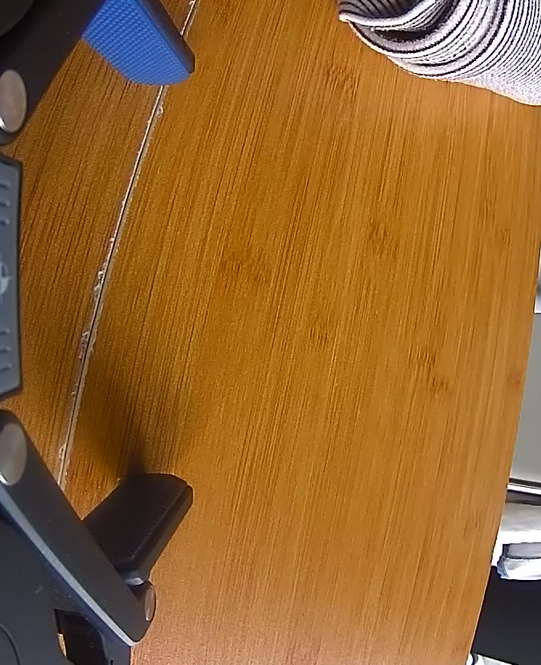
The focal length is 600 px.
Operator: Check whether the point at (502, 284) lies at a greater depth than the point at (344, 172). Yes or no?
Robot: Yes
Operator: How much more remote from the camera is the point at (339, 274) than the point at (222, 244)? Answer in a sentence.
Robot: Depth difference is 37 mm.
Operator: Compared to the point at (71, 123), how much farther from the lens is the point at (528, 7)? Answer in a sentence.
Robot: Depth difference is 43 mm.
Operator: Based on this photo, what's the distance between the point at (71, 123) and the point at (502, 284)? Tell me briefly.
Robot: approx 246 mm
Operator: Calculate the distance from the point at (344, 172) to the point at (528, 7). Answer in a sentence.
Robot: I get 95 mm.
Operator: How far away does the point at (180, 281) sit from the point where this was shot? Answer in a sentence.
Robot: It's 165 mm away.
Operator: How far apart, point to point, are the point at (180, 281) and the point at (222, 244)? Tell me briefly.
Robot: roughly 19 mm
